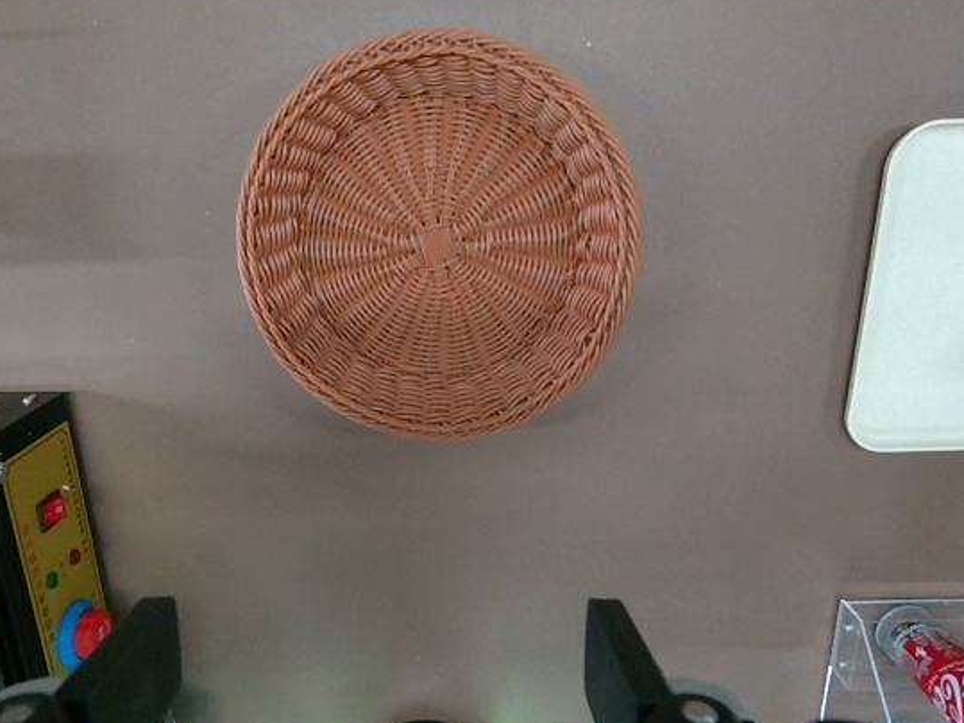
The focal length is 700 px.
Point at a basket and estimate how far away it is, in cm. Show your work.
Position in the image: (440, 215)
Opposite edges: (439, 29), (439, 437)
Size in the image = 437 - 29 = 408 px
Real size: about 29.0 cm
Depth = focal length * real size / size in the image = 700 * 29.0 / 408 = 49.8 cm
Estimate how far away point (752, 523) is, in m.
0.626
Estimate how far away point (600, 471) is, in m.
0.614
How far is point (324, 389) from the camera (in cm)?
54.0
